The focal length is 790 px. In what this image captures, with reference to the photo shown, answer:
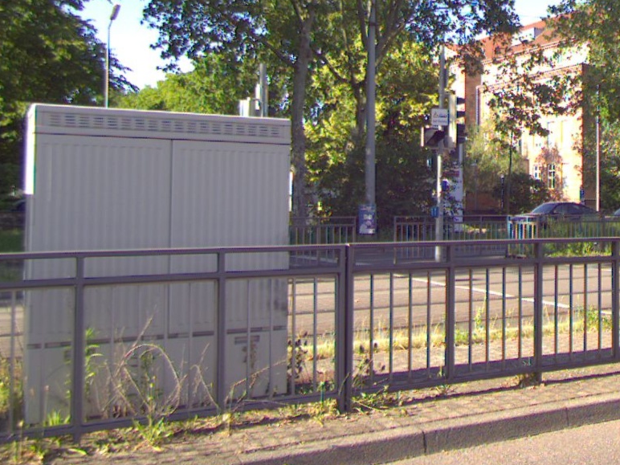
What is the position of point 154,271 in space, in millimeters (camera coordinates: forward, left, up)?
(4338, 783, -187)

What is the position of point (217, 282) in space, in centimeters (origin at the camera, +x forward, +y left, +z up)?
(476, 51, -27)

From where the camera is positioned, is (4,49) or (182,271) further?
(4,49)

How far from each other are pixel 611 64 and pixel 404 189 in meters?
17.6

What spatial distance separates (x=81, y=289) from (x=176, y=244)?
21.7 inches

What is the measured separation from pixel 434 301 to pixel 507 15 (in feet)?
63.1

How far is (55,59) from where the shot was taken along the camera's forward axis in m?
40.1

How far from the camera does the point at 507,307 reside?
358 inches

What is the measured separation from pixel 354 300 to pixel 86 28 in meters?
37.2

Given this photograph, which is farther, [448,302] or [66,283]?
[448,302]

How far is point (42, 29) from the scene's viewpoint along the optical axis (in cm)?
3881

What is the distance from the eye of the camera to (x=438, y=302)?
938 centimetres

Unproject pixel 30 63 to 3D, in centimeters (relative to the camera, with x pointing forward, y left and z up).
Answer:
(3966, 1295, 777)

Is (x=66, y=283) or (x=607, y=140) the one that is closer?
(x=66, y=283)

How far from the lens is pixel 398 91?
4540 cm

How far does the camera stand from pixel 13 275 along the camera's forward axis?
4.21 m

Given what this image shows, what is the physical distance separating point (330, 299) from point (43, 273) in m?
5.89

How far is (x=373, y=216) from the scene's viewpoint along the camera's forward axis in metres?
24.8

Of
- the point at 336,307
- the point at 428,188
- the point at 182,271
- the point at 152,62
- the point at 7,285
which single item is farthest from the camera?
the point at 428,188

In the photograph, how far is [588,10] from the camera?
32.9 metres

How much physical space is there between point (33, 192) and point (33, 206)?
7cm

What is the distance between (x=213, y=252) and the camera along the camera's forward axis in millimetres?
4682

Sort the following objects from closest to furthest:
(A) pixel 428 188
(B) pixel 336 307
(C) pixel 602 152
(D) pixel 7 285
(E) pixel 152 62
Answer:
(D) pixel 7 285
(B) pixel 336 307
(E) pixel 152 62
(A) pixel 428 188
(C) pixel 602 152
